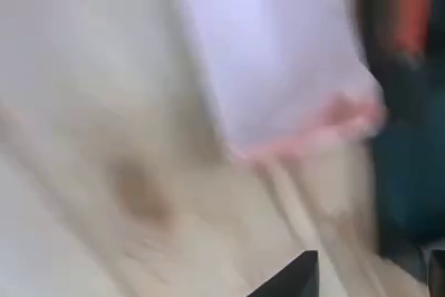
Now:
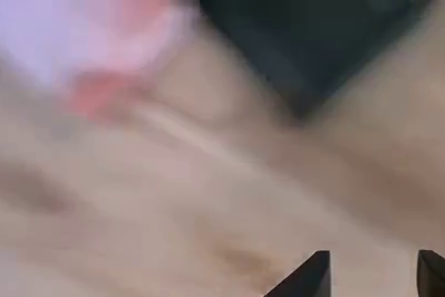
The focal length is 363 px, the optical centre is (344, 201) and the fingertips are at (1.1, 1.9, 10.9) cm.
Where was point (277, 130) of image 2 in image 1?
[363, 249]
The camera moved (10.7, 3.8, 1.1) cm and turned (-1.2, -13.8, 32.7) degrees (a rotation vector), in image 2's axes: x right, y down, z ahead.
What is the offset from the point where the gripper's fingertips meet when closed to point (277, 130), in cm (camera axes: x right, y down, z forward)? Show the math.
In image 1: (363, 249)
Lens distortion: small
With the camera's turn undone = (363, 249) rotated by (1.2, 13.8, -32.7) degrees = (471, 200)
Shift in x = 471 − 277 = 194 px
Pixels from centre = 471 − 344 = 127 px
Depth = (focal length × move right − pixels from centre × move ahead) ÷ shift = (363 × 10.7 − 127 × 1.1) ÷ 194 = (3884.1 − 139.7) ÷ 194 = 3744.4 ÷ 194 = 19.3 cm
Right of the camera = (x − centre x) × depth ÷ focal length = (277 − 344) × 19.3 ÷ 363 = -3.6 cm
Down from the camera = (y − centre y) × depth ÷ focal length = (130 − 201) × 19.3 ÷ 363 = -3.8 cm
Offset = (right, down, depth) − fingertips = (-3.6, -3.8, 19.3) − (1.1, 1.9, 10.9) = (-4.7, -5.7, 8.4) cm
Is that point where the fingertips would close? no
